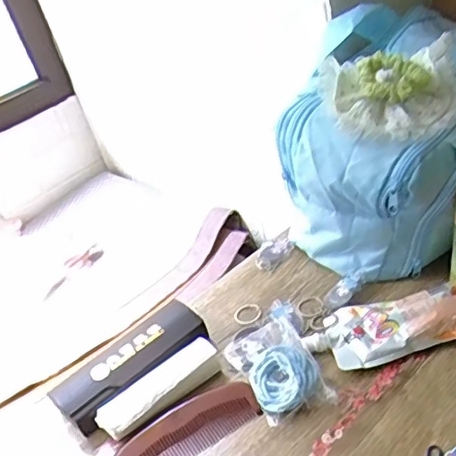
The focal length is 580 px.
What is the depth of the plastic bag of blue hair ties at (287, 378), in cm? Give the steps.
Opposite edges: (254, 331), (300, 408)
Physical size ≈ 8.8 cm
Apparent size = √((300 - 254)² + (408 - 331)²) = 90 px
Depth = focal length × physical size / apparent size = 580 × 8.8 / 90 = 56.7 cm
